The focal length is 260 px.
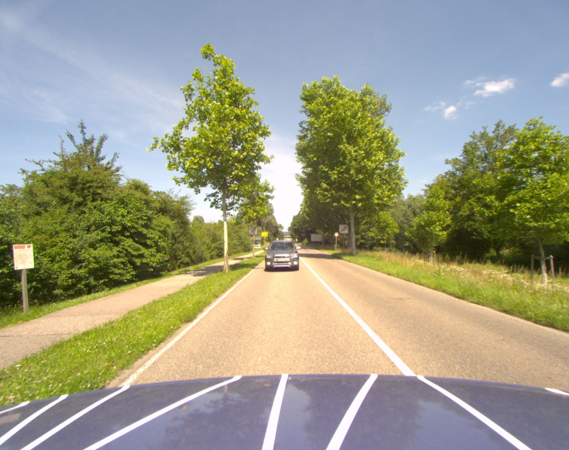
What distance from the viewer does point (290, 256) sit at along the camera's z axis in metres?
13.9

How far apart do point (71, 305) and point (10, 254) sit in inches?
84.6

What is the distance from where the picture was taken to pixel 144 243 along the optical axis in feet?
41.3

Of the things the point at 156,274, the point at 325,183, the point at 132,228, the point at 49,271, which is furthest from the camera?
the point at 325,183

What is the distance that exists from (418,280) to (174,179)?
11506mm

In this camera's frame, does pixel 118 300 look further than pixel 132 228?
No

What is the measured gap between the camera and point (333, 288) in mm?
8959

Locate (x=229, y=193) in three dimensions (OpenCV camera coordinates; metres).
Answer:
(-2.58, -1.44, 12.40)

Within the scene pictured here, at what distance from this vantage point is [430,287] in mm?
8485

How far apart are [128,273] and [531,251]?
2937 cm

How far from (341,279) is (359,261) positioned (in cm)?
724

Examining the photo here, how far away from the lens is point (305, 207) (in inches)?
2998

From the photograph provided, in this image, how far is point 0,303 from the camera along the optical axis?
686 cm

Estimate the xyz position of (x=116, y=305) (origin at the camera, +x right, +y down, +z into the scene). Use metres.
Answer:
(-5.04, 2.42, 7.76)

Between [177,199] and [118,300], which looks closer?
[118,300]

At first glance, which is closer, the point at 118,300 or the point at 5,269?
the point at 5,269

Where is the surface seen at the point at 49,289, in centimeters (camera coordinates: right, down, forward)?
(-742, 204, 822)

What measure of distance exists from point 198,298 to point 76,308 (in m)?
3.46

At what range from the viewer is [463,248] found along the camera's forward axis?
30.8 m

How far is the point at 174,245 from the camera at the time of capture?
17972mm

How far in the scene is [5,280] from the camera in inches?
264

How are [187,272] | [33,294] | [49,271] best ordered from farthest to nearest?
1. [187,272]
2. [49,271]
3. [33,294]

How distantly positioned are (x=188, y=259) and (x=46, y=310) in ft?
37.7
